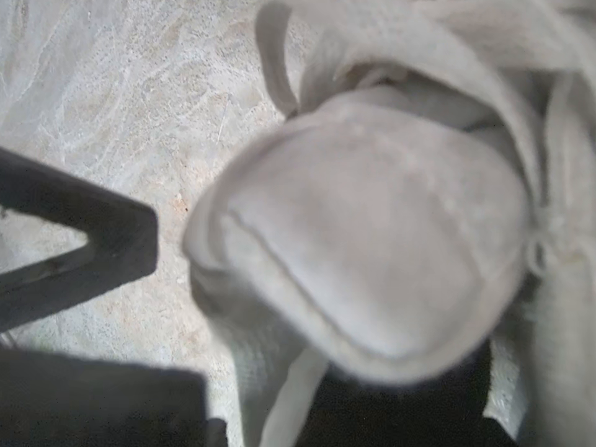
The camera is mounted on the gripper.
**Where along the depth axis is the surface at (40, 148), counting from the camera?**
36.7 centimeters.

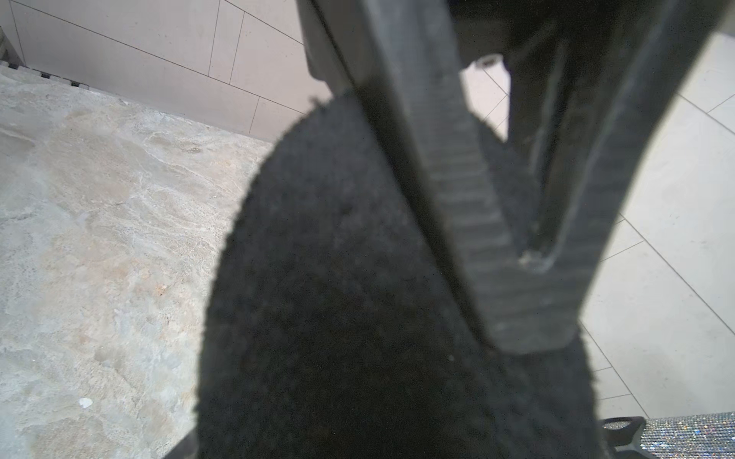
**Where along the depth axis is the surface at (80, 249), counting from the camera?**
28.4 centimeters.

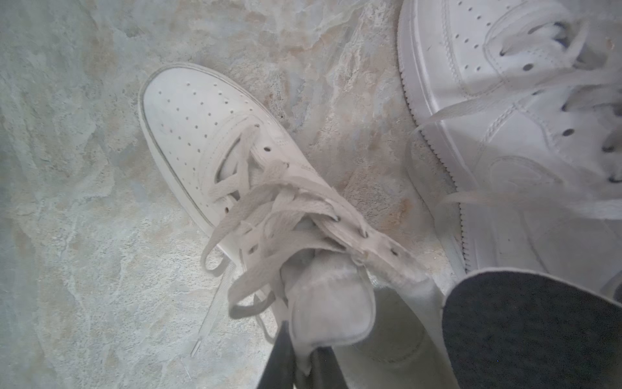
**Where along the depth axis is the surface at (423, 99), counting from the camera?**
16.4 centimeters.

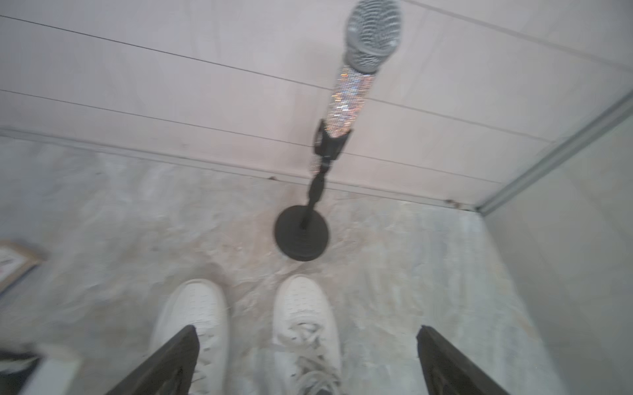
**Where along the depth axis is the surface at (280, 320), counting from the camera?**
33.0 centimeters.

